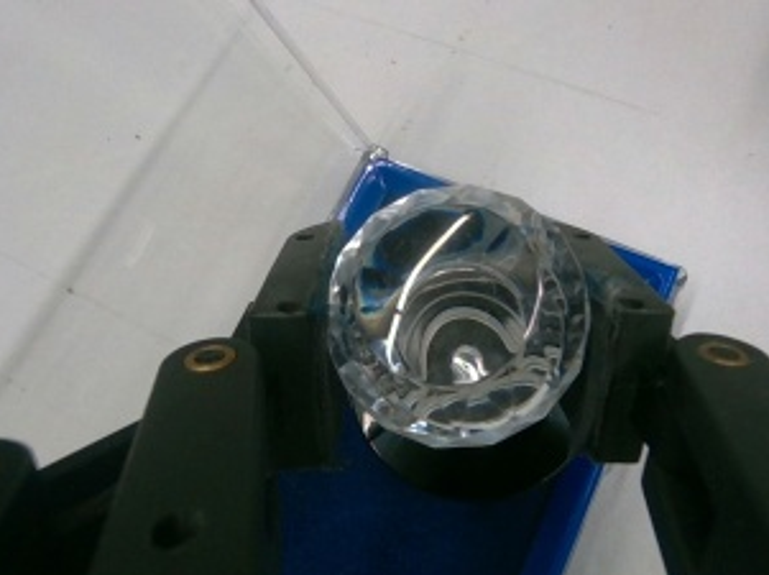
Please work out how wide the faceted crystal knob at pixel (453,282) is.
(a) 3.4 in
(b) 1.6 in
b
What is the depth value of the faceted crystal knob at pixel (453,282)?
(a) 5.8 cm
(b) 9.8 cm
b
